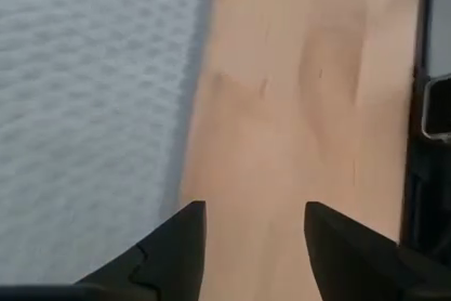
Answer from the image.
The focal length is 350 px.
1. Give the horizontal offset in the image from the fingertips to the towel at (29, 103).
Best guess: 71 mm left.
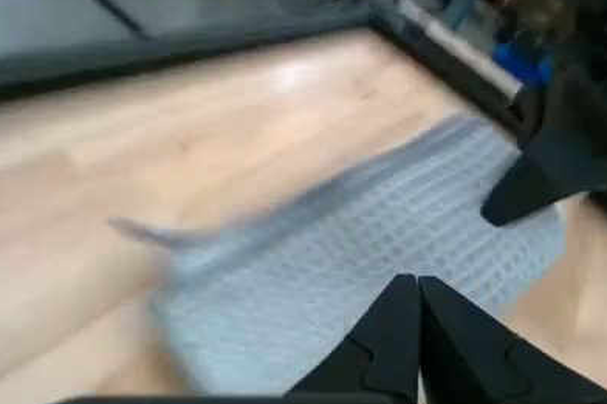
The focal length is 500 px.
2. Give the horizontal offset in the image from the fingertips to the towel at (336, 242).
Best guess: 27 mm left.
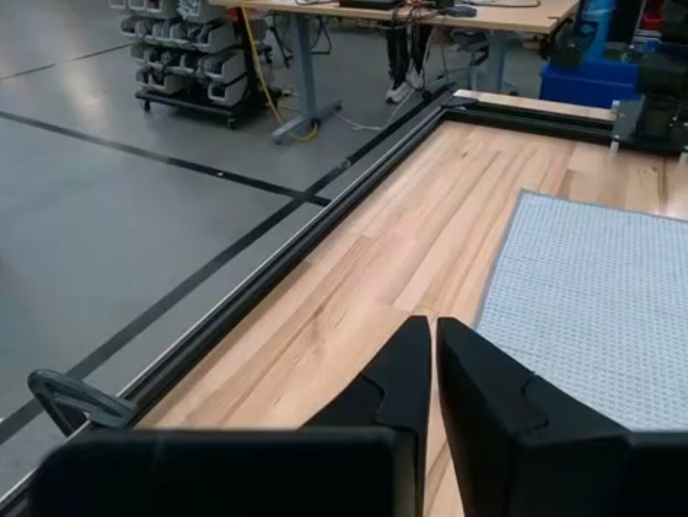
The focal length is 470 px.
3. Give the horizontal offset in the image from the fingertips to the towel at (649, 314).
Best guess: 253 mm right.
